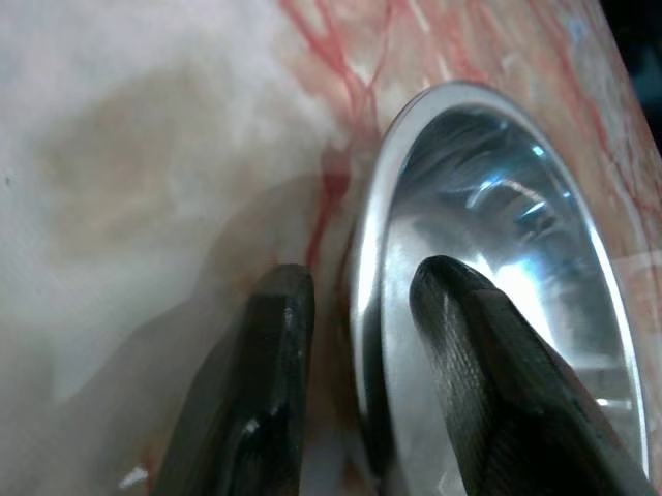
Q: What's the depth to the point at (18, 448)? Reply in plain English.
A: Maybe 7.3 centimeters.
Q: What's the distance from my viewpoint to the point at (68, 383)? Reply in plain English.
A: The point at (68, 383) sits about 8.0 centimeters away.
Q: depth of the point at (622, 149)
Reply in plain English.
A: It's 49.1 centimeters away.
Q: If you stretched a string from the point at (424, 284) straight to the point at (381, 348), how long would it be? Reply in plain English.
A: Straight line: 2.1 centimeters.
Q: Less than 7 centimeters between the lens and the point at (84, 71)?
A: Nope.
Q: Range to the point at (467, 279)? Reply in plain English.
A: Depth: 8.5 centimeters.
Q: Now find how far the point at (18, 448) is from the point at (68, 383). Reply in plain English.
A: It's about 1.2 centimeters.
